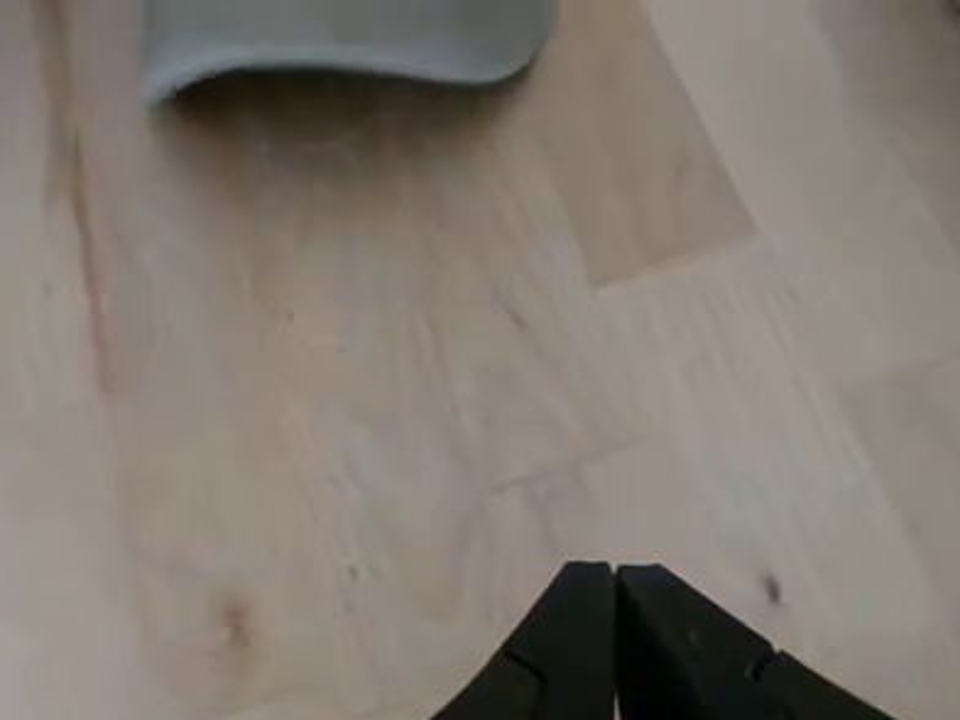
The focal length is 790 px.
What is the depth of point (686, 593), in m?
0.091
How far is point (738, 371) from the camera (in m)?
0.204
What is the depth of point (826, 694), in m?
0.067
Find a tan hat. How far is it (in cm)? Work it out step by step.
Pixel: (449, 40)
Edges: (145, 51), (537, 51)
Size in the image = 537 − 145 = 392 px
True size ≈ 11.3 cm
Distance = focal length × true size ÷ size in the image = 790 × 11.3 ÷ 392 = 22.8 cm
